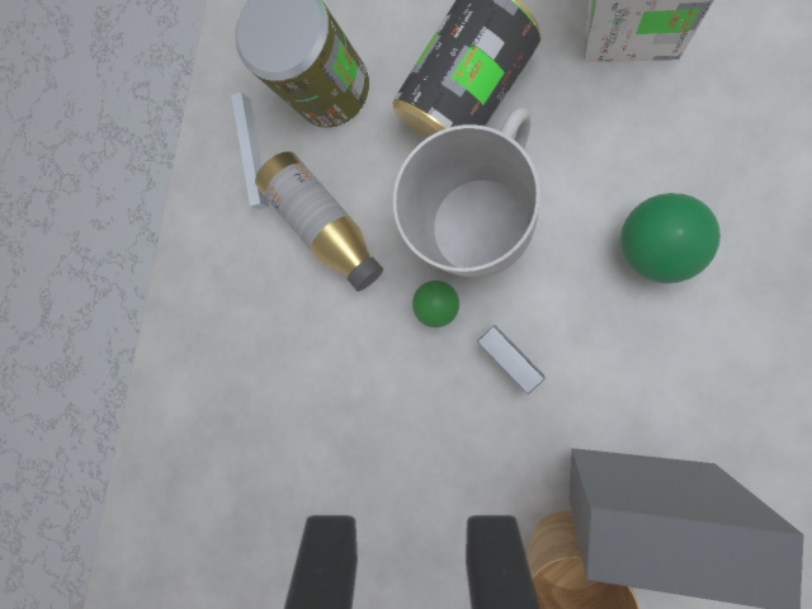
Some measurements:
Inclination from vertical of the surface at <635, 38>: 0°
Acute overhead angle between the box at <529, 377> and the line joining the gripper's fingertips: 46°
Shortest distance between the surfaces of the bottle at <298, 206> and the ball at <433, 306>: 4 cm
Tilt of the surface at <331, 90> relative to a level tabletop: 90°
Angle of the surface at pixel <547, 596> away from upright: 4°
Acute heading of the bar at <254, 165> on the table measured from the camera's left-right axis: 79°
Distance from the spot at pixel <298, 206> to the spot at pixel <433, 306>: 14 cm
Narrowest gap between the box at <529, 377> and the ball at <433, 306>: 3 cm
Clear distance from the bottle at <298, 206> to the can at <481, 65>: 9 cm
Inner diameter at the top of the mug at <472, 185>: 9 cm
